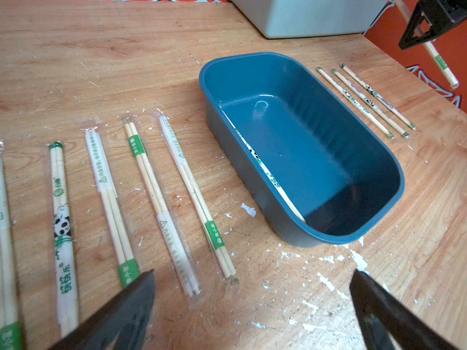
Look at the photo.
[request] Which way should I jog the tool to line it up with the blue storage box at (336,169), left or right? Tell me briefly.
[reply] Hmm, right.
[request] What's the forward offset of the blue storage box at (336,169) from the fingertips along the tool axis? Tell me briefly.
[reply] Still 18.8 cm.
